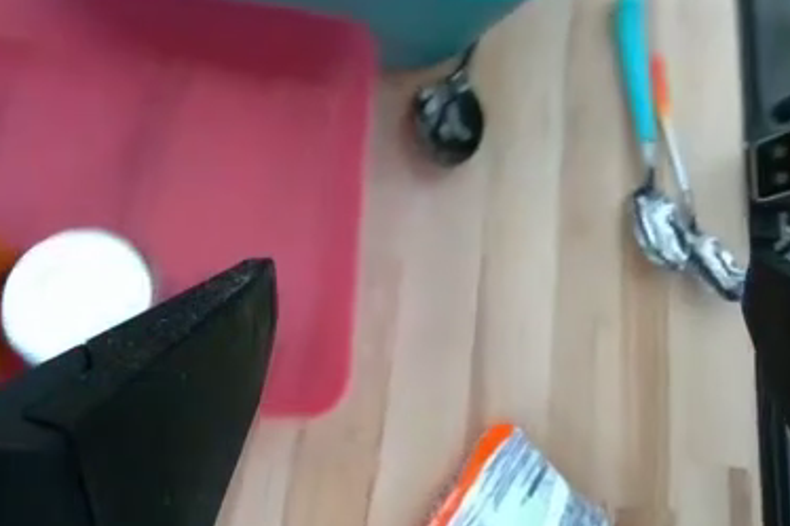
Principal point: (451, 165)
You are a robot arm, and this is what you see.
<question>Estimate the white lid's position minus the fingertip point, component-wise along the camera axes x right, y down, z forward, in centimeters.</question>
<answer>(-13.1, 2.0, 11.0)</answer>
